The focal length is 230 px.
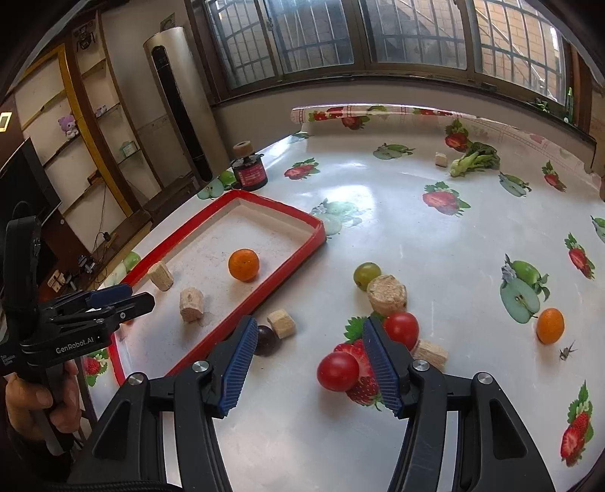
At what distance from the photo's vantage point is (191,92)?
4.298 feet

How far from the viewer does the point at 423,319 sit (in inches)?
7.47

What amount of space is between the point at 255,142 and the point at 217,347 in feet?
6.623

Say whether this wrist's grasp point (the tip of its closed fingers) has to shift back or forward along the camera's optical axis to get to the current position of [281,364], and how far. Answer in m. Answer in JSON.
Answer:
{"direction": "forward", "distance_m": 0.061}

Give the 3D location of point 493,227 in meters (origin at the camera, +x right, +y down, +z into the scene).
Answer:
(0.250, -0.045, 0.239)

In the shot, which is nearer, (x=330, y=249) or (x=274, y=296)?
(x=274, y=296)

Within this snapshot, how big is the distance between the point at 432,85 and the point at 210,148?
171.8 centimetres

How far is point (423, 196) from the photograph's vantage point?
30.8 cm

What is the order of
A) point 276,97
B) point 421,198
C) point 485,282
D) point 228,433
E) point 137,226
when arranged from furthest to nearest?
point 137,226, point 276,97, point 421,198, point 485,282, point 228,433

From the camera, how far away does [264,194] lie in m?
0.398

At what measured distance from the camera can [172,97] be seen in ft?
4.077

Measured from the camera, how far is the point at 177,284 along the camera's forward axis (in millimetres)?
283

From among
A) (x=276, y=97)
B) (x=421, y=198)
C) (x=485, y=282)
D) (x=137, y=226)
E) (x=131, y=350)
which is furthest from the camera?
(x=137, y=226)

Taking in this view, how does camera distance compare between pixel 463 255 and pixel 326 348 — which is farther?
pixel 463 255

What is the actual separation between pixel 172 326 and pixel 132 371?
0.088m

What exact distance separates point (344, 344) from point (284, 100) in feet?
5.431

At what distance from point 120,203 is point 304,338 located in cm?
214.9

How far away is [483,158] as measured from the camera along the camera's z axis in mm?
321

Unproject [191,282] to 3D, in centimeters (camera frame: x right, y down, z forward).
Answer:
(-15.4, 2.9, 27.9)

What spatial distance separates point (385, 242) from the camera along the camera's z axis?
0.262 metres

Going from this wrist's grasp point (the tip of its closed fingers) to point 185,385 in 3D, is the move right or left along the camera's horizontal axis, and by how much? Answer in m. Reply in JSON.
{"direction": "left", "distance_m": 0.044}

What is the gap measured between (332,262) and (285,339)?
10.0cm

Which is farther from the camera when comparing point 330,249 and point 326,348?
point 330,249

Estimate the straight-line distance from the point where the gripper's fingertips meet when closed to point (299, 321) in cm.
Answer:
9.1

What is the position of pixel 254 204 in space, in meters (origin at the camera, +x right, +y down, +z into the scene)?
(-0.086, -0.088, 0.354)

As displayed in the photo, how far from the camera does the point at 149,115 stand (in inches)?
55.91

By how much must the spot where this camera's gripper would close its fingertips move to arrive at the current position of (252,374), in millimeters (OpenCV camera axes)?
(-52, 66, 58)
